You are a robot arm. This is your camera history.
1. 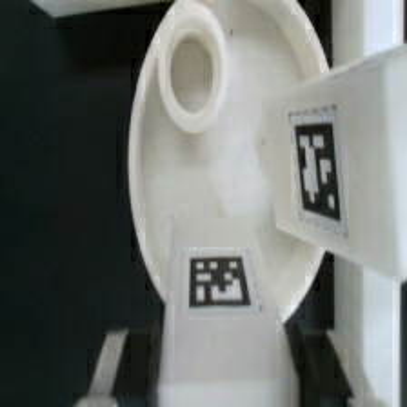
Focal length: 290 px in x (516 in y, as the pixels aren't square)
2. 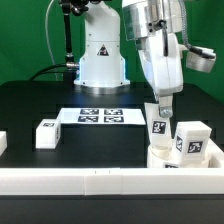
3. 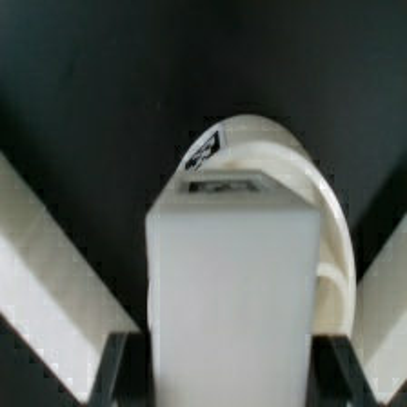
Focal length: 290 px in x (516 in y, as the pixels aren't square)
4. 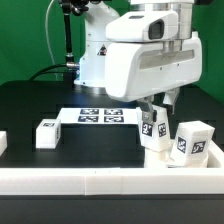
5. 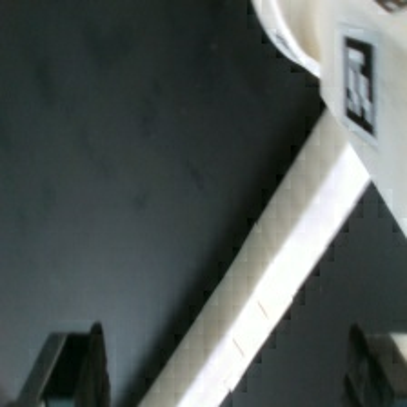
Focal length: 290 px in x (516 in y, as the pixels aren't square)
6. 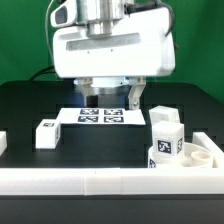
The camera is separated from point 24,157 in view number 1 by 6.2 in.
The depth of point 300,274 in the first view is 5.7 in.
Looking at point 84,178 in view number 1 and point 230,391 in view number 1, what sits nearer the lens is point 230,391 in view number 1.
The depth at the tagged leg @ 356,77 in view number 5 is 4.6 in.
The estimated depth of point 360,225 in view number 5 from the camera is 8.1 in.
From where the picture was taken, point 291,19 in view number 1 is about 5.5 in away.
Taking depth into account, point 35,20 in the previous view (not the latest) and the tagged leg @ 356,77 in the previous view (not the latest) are 6.1 in apart.
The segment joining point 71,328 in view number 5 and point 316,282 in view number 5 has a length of 6.8 in.
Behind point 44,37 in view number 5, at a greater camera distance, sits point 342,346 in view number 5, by 2.9 in.
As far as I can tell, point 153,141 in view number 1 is 6.0 in from the camera.
